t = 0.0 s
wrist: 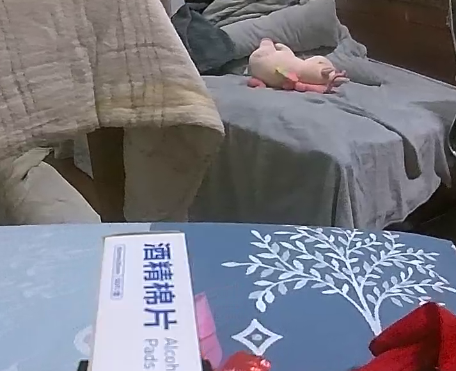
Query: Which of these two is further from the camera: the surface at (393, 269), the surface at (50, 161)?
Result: surface at (50, 161)
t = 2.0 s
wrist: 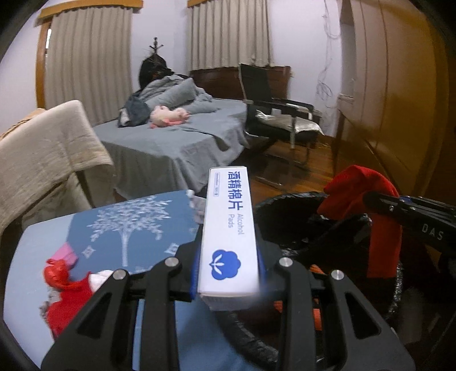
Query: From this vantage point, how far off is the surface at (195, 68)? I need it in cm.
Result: 254.6
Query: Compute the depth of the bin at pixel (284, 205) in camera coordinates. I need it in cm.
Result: 35.7
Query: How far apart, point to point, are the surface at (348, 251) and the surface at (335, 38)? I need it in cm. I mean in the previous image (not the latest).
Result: 152.3
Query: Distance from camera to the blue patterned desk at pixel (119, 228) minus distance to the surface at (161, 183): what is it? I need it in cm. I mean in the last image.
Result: -57.1
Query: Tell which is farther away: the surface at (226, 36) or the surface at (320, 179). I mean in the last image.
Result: surface at (226, 36)
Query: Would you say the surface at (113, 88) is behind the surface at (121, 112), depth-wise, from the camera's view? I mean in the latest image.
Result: Yep
